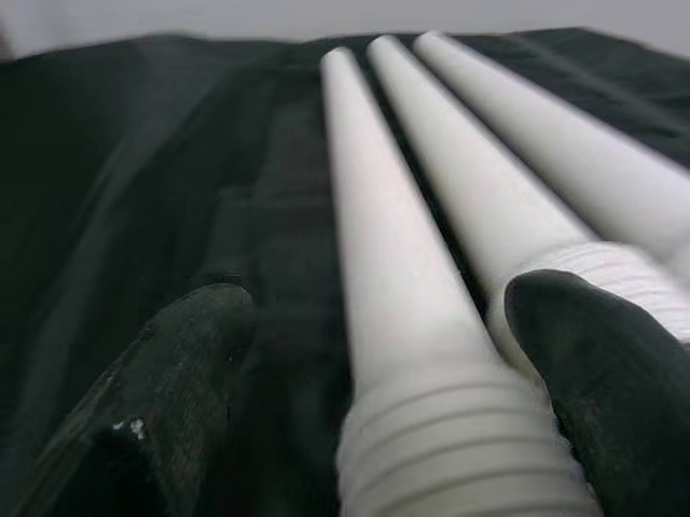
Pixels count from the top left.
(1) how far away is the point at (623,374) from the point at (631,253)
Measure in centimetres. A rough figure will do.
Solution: 7 centimetres
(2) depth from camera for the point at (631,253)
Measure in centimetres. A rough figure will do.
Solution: 12 centimetres
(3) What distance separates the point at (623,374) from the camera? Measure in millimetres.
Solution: 65 millimetres
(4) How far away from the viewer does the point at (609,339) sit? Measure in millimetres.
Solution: 68 millimetres
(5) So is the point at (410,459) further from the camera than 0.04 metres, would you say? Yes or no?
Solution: Yes
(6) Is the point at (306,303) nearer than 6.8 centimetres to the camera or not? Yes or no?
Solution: No
